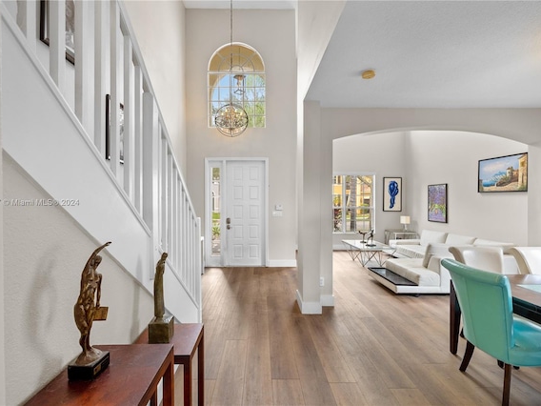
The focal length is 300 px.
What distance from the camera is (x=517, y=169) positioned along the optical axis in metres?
5.12

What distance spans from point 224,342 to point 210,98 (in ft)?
16.9

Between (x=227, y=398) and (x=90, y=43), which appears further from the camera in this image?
(x=227, y=398)

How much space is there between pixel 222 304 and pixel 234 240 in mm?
2454

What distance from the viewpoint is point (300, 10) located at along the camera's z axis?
4.06 metres

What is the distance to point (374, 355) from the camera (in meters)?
2.75

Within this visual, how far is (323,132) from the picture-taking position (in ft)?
13.4

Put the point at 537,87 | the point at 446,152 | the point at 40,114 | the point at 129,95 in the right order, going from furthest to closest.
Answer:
the point at 446,152 → the point at 537,87 → the point at 129,95 → the point at 40,114

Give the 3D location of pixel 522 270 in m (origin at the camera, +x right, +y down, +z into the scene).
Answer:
(2.68, 0.72, 3.29)

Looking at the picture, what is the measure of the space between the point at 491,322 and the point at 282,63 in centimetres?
593

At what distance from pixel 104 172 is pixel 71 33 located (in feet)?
4.97

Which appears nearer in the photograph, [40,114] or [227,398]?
[40,114]

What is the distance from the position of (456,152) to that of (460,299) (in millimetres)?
5470

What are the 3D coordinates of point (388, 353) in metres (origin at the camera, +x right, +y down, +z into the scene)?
(1.08, 1.39, 2.82)

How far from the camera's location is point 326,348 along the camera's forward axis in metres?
2.88

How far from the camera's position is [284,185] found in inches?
253

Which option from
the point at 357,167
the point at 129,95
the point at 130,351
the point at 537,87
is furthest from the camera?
the point at 357,167

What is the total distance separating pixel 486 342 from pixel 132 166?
2.60 m

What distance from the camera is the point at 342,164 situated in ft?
30.1

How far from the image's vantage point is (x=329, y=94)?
11.8 feet

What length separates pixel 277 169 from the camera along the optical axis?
21.0ft

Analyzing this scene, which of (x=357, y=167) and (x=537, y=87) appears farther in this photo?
(x=357, y=167)

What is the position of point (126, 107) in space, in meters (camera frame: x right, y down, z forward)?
(-0.72, -0.48, 1.48)
